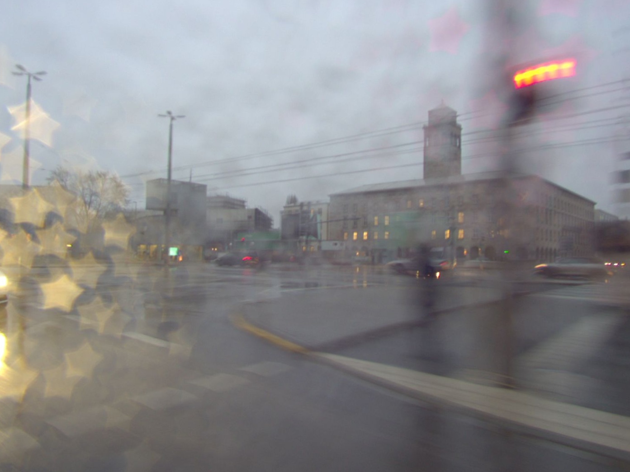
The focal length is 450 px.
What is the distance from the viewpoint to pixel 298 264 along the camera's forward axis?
228 feet

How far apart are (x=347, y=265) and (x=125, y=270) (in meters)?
36.2

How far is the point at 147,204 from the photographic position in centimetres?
7598

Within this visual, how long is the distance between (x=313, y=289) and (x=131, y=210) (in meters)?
35.2

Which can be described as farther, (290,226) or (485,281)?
(290,226)

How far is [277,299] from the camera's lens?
11904 mm

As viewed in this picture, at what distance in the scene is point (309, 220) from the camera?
55.5m

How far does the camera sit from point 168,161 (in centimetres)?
4305

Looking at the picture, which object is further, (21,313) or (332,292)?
(332,292)

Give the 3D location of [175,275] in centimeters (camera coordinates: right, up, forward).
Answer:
(-1215, -336, 3855)

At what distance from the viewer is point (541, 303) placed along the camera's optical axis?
1144cm

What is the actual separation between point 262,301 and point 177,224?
6860 centimetres

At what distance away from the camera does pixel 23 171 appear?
3222 centimetres

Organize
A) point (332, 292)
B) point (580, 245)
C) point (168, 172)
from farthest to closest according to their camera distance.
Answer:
point (168, 172) → point (332, 292) → point (580, 245)

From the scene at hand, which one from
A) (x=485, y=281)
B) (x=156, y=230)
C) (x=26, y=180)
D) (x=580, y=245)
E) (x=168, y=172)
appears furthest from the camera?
(x=156, y=230)

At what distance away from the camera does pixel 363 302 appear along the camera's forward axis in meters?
10.9

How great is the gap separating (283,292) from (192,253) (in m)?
26.1

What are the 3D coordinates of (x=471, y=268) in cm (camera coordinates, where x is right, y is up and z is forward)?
(1628, -332, 4837)

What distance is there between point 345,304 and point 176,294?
101 ft

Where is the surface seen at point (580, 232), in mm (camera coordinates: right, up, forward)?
(3373, 45, 5998)

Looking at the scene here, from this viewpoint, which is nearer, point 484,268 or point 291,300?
point 291,300

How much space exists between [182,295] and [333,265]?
29933 millimetres

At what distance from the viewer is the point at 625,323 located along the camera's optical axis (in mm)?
5608
